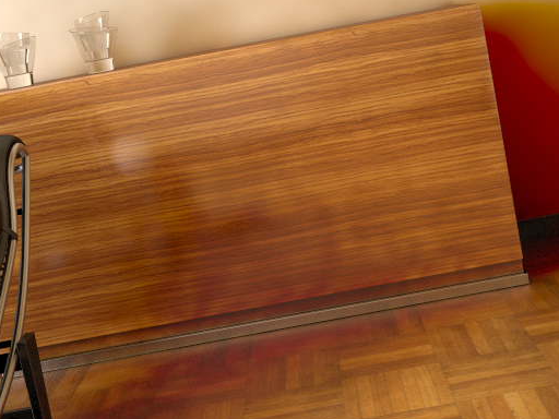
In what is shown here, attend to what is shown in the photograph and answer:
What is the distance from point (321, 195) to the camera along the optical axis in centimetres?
302

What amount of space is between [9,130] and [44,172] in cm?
17

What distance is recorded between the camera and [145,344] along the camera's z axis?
3.14 m

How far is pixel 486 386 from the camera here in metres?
2.40

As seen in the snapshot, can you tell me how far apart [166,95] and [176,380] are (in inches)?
33.2

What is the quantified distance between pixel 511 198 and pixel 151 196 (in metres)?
1.12

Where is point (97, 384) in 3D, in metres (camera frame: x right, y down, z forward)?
(-0.54, 0.51, 2.96)

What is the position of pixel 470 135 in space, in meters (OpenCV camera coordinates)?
(0.59, -0.23, 2.97)

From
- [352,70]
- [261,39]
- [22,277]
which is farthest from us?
[261,39]

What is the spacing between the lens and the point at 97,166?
301 cm

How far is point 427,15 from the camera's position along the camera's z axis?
2898 millimetres

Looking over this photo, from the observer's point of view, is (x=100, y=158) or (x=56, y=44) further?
(x=56, y=44)

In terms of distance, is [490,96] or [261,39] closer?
[490,96]

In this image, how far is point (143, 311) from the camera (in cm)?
311

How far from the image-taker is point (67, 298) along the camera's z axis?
310 cm

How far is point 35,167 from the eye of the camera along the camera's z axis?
3.02 meters

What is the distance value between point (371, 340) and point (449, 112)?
0.73 m

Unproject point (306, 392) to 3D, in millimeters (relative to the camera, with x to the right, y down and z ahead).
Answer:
(70, 470, 2588)

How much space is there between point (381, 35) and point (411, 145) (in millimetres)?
354

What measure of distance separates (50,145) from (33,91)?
18cm

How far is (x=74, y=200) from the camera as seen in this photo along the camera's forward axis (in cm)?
304

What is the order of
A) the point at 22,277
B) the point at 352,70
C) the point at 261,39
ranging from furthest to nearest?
the point at 261,39 > the point at 352,70 > the point at 22,277

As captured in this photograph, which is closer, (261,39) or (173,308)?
(173,308)
